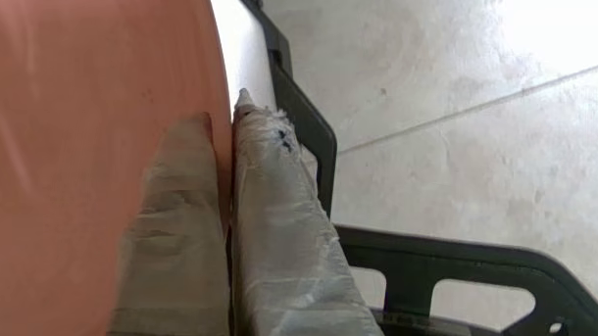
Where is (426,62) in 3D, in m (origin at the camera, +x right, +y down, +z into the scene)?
(0.149, -0.128, 0.805)

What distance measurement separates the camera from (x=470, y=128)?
2.676 feet

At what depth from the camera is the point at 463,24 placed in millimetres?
791

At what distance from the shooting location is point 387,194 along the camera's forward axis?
844 millimetres

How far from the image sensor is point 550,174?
817 millimetres

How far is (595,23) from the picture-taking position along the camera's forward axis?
777 mm

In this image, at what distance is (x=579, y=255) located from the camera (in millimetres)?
832

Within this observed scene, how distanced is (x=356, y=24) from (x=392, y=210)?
24.1 cm

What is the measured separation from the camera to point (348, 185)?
846 mm

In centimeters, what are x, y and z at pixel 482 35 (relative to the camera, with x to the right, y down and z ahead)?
(20.9, -15.6, 79.2)

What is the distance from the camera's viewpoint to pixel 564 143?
0.808 meters

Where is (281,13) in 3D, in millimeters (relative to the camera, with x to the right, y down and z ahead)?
(-24, -196, 807)

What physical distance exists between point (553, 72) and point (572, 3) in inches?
3.06

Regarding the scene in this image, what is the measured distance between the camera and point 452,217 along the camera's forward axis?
0.841m
